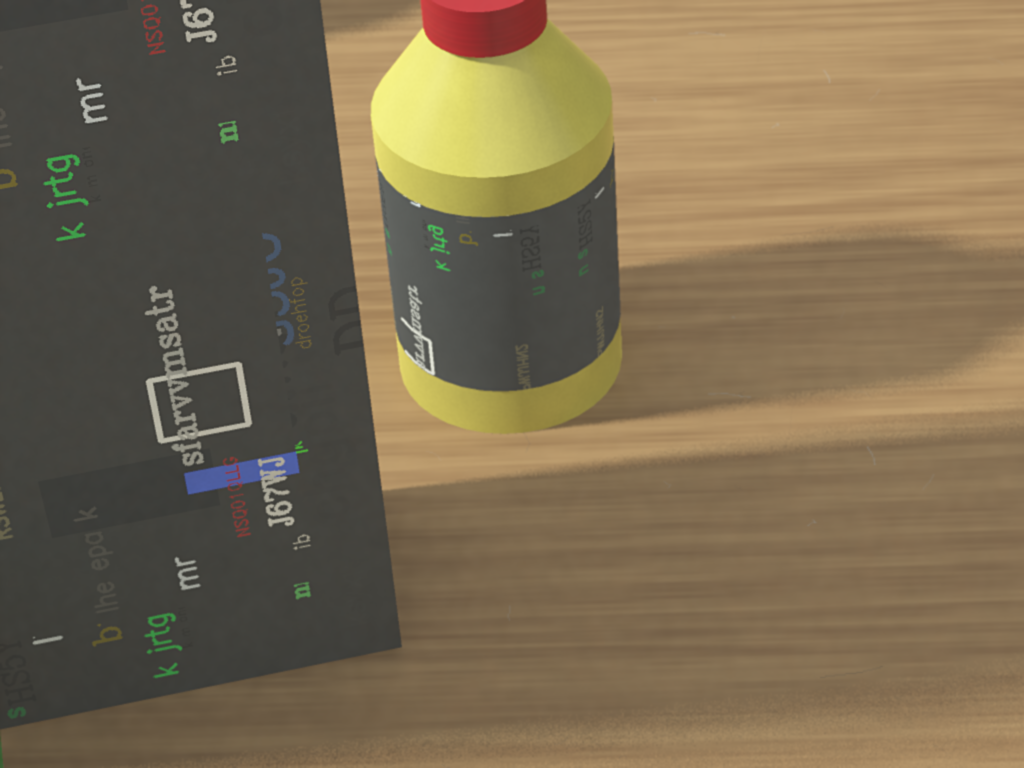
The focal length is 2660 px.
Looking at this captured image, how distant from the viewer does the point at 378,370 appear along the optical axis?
0.71m

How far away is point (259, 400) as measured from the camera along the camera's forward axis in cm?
57.3

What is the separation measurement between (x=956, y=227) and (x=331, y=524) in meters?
0.23

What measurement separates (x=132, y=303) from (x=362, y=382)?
56 mm

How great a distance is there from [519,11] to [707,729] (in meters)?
0.17

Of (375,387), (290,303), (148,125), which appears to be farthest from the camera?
(375,387)

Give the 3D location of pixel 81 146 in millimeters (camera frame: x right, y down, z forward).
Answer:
(-84, -46, 519)

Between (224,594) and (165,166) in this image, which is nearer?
(165,166)

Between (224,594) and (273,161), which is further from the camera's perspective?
(224,594)

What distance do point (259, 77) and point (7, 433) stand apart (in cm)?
10.2

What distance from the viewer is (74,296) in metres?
0.54

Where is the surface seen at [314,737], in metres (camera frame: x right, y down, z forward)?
(-0.046, 0.082, 0.617)

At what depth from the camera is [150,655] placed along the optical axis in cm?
61.8

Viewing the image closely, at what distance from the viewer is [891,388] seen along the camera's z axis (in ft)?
2.27

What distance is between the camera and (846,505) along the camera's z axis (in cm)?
66.2

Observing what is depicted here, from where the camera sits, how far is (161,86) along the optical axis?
51.4cm

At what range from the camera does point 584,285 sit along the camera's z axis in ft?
2.18
